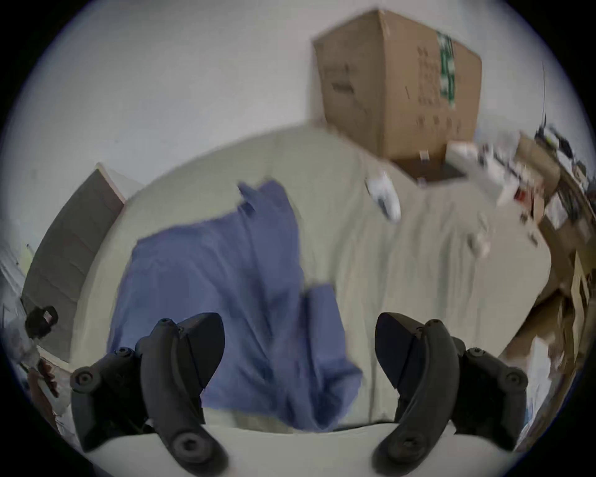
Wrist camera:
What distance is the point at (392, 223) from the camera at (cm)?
34.7 cm
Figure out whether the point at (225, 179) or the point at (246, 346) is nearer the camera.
the point at (246, 346)
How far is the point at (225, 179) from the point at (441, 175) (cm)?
76.6 cm
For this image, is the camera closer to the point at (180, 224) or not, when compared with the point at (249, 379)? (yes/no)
no
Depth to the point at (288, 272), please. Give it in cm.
30.4 cm
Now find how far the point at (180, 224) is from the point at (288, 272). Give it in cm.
40.3 cm
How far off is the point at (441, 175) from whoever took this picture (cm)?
44.1 cm
